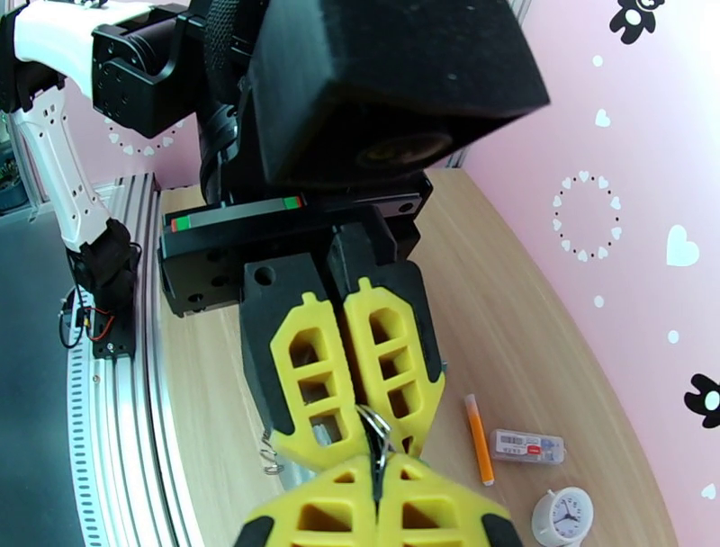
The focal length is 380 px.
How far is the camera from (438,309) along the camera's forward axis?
1.991 ft

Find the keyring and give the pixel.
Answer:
(374, 429)

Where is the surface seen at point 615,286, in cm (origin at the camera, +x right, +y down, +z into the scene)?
(44.5, 0.6, 58.6)

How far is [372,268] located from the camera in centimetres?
11.5

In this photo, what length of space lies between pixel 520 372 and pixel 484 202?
43.8 centimetres

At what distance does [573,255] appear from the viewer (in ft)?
2.22

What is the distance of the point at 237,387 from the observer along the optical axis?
0.44 m

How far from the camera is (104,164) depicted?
1.945 ft

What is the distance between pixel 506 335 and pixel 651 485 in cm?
43.0

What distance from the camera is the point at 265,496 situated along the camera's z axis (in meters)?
0.36

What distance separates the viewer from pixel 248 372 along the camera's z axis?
10.2 centimetres

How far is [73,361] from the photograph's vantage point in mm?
386

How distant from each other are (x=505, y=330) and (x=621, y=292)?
0.24 metres

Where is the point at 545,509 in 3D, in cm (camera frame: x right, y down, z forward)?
(22.7, 29.7, 38.6)

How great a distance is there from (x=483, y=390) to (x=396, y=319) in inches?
18.25

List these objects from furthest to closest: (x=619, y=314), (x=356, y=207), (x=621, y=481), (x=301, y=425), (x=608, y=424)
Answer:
(x=619, y=314) → (x=608, y=424) → (x=621, y=481) → (x=356, y=207) → (x=301, y=425)

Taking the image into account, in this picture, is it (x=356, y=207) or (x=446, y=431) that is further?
(x=446, y=431)

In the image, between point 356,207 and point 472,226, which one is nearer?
point 356,207
